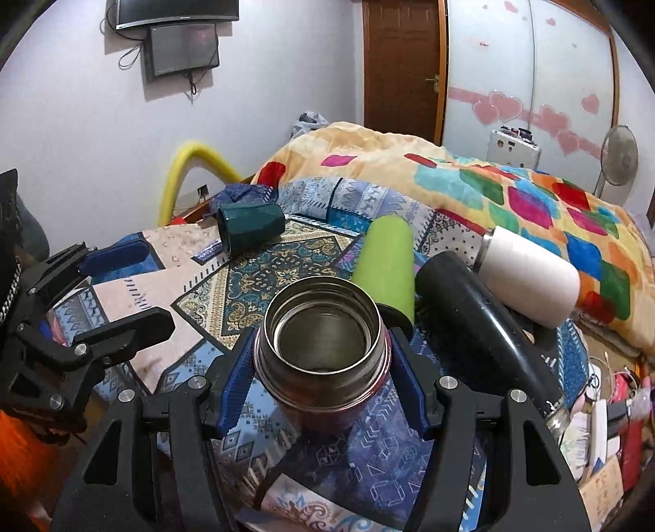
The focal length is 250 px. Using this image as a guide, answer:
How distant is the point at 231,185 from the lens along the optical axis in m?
0.736

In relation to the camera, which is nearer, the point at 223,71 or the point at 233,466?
the point at 233,466

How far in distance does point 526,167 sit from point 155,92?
6.890 feet

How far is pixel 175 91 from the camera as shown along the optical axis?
853 mm

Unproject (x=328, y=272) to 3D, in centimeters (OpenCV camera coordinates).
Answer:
(1.0, 0.1, 31.2)

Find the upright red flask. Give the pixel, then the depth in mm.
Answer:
(324, 348), 115 mm

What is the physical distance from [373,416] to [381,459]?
0.123 feet

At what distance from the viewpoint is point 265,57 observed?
3.864ft

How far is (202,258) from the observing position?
0.342 meters

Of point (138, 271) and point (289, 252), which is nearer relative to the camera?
point (289, 252)

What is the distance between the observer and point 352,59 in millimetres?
1940

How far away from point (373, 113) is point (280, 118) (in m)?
1.323

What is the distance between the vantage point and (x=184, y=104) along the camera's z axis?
3.092ft

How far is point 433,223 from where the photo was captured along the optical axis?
48.8 centimetres

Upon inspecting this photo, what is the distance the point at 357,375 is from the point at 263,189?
0.733 m

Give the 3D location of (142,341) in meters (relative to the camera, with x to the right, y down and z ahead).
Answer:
(-0.082, 0.032, 0.093)

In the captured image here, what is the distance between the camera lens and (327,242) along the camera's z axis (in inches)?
14.29

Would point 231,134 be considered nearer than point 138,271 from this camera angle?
No
